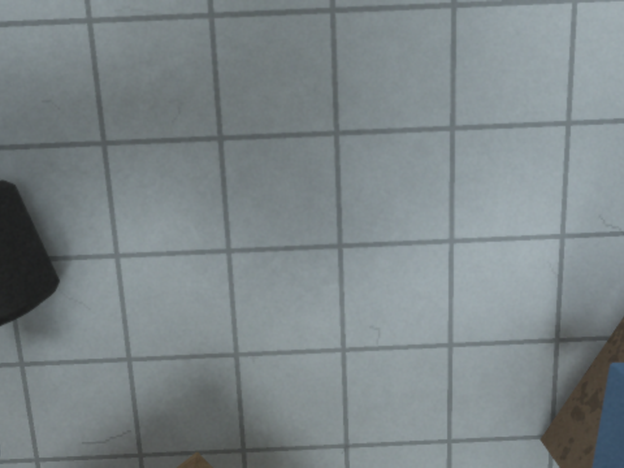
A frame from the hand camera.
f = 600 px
How much distance separates the camera from pixel 194,250?
(a) 19.1 cm (b) 28.5 cm (c) 12.8 cm (d) 8.6 cm

(c)

Quick one: depth of pixel 589,20?
(a) 11.9 cm (b) 18.1 cm

(a)

In the actual world, pixel 118,30 is how far from pixel 589,20?
(a) 9.4 cm (b) 16.7 cm

(a)

pixel 434,437 further than 6.3 cm from cam
(a) Yes (b) No

(a)

